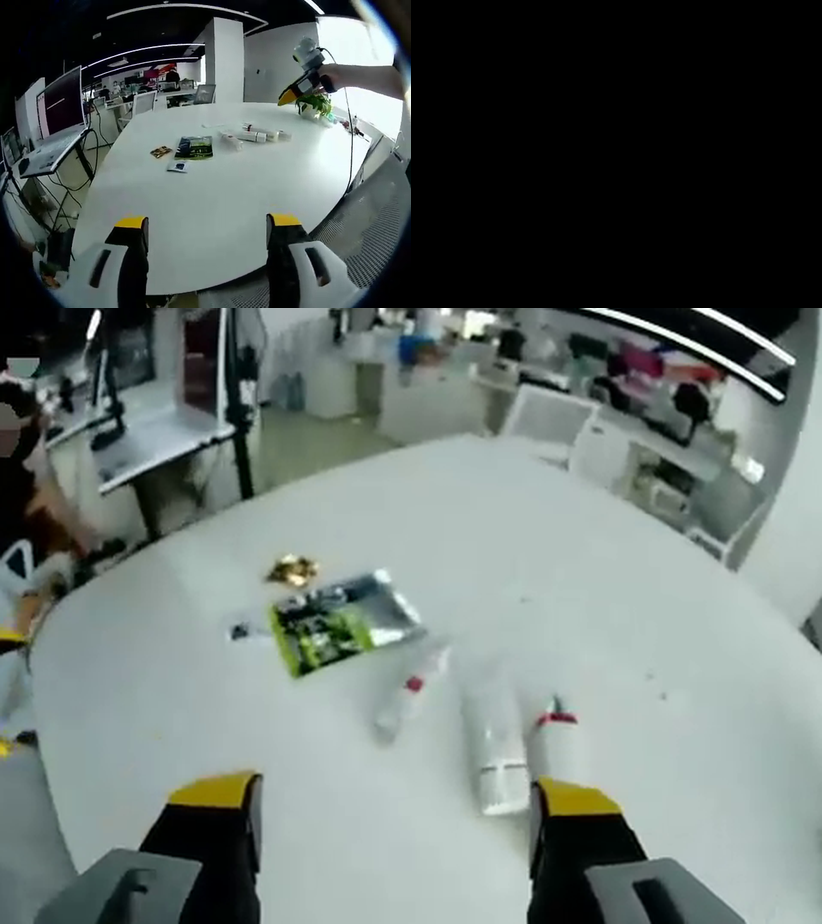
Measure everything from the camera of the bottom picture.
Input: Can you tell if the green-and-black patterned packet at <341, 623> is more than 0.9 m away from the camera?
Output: no
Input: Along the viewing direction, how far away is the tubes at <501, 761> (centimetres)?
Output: 27.6 cm
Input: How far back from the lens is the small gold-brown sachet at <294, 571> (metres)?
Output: 0.459 m
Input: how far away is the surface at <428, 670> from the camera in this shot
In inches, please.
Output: 13.3 in
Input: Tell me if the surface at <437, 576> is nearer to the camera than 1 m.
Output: yes
